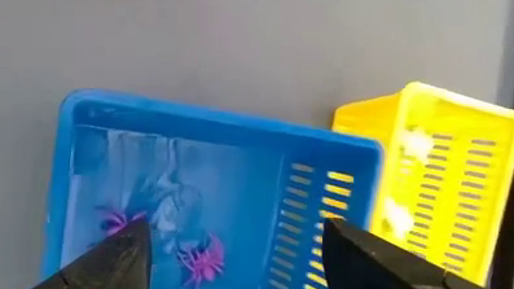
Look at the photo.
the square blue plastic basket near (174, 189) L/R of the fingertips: left
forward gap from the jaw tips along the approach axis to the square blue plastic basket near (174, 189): 0.106 meters
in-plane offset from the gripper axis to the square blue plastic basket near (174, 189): 0.022 meters left, 0.029 meters down
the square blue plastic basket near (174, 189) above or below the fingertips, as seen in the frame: above
